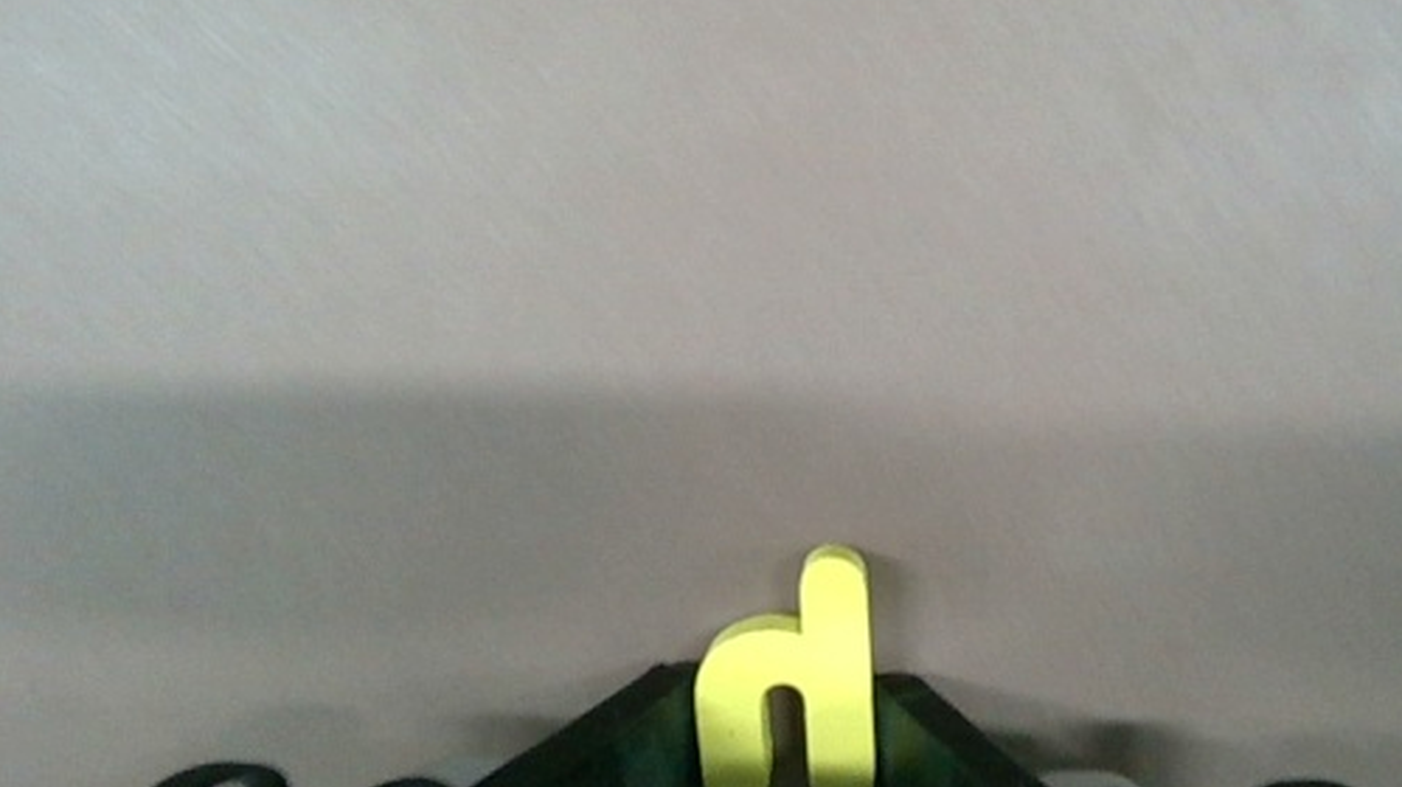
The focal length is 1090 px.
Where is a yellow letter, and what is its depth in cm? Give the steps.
Position in the image: (816, 650)
Opposite edges: (697, 685), (873, 675)
Apparent size = sqrt((873 - 697)**2 + (685 - 675)**2) = 176 px
Real size ~ 2.2 cm
Distance = focal length * real size / apparent size = 1090 * 2.2 / 176 = 13.6 cm
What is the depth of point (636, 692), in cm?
14.2
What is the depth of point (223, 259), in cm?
14.6
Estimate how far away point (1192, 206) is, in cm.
14.2
